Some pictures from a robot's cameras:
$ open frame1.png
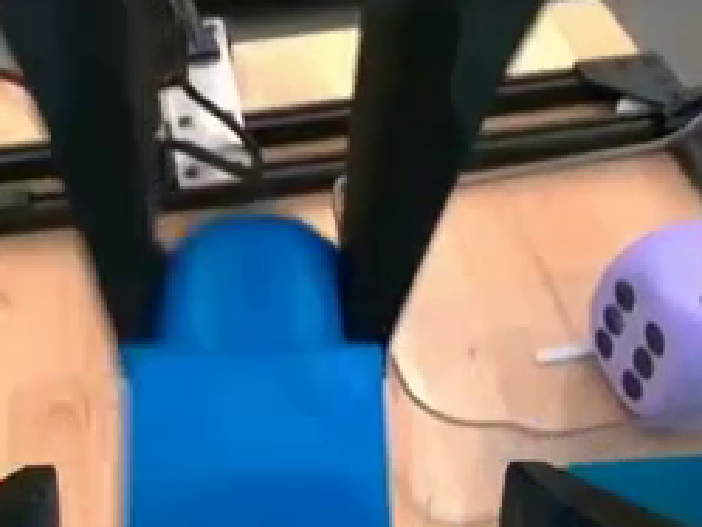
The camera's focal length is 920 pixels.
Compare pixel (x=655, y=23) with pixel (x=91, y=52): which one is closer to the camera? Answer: Closer: pixel (x=91, y=52)
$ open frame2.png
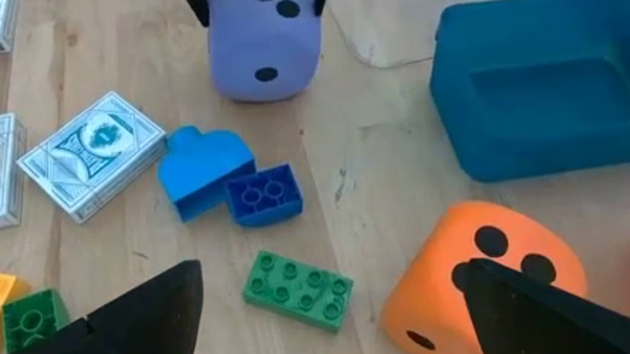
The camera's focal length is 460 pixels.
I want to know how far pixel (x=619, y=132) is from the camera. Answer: 308 mm, roughly.
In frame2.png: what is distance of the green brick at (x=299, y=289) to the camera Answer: About 282 mm from the camera.
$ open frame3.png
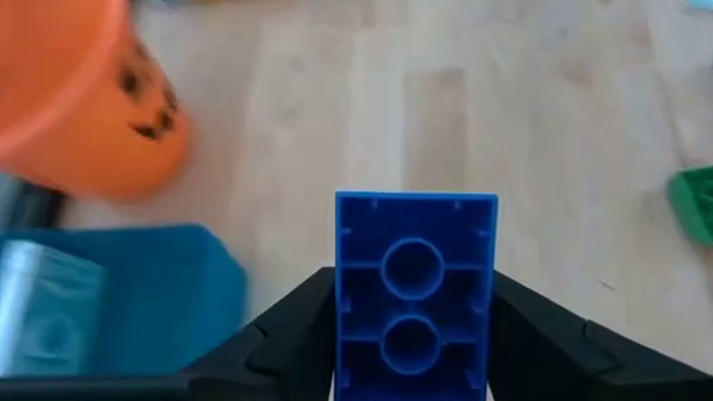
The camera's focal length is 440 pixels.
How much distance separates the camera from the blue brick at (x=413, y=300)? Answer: It's 90 mm away.
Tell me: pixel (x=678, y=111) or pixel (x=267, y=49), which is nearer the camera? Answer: Going with pixel (x=678, y=111).
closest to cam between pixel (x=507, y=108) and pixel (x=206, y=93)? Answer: Pixel (x=507, y=108) is closer to the camera.
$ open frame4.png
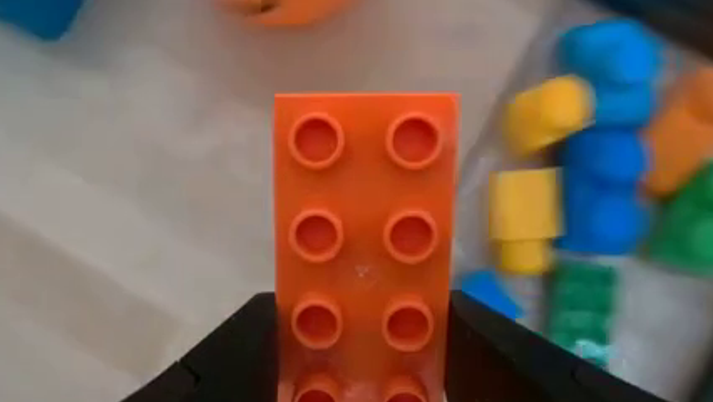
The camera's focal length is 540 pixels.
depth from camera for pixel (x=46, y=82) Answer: Pixel (x=46, y=82) sits about 338 mm away.
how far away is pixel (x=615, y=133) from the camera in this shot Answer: I'd estimate 291 mm.
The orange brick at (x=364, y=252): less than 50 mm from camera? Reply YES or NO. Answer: NO.
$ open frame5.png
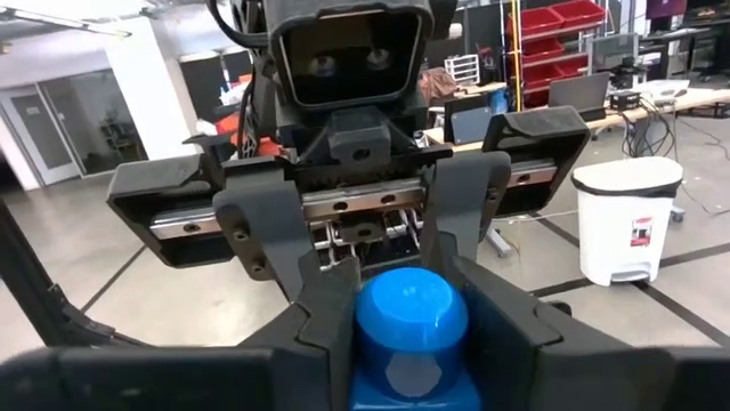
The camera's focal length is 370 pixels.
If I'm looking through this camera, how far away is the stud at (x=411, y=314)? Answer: 80 mm or so.
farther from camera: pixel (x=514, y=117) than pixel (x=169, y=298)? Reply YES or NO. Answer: NO.
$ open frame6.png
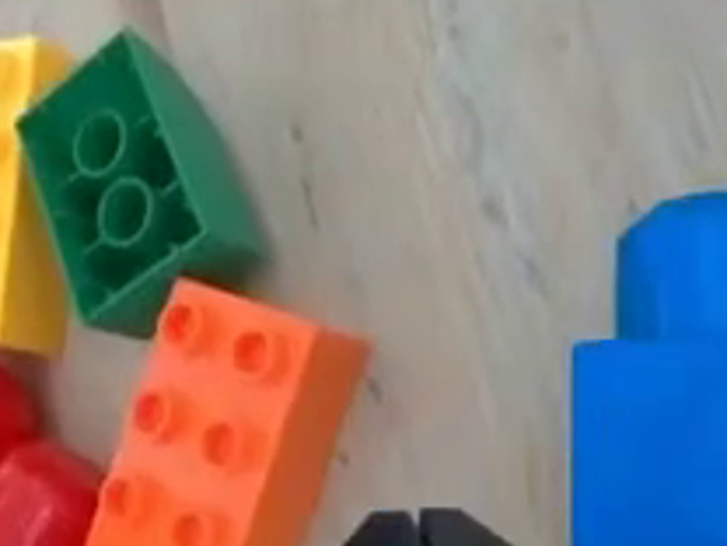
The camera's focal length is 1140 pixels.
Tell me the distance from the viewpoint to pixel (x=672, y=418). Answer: The camera is 138 mm from pixel (x=672, y=418).
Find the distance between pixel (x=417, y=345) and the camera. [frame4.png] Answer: Close to 94 mm.
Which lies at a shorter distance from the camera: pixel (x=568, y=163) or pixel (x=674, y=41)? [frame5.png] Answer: It looks like pixel (x=568, y=163) is nearer.
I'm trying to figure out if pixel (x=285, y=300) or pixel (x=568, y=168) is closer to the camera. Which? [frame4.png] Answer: Going with pixel (x=285, y=300).
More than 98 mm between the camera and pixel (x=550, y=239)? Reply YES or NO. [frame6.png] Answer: YES.
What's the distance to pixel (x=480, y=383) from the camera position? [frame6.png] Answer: The depth is 187 mm.
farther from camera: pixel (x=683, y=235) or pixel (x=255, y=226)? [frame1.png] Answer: Pixel (x=683, y=235) sits farther back.
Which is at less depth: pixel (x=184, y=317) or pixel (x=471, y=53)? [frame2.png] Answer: pixel (x=184, y=317)
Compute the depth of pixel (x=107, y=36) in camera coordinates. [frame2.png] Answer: Roughly 418 mm from the viewpoint.
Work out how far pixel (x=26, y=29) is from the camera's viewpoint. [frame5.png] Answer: Somewhere near 4591 mm.
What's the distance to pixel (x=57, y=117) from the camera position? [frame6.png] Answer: It's about 219 mm away.
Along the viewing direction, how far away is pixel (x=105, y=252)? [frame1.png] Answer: Around 114 mm.
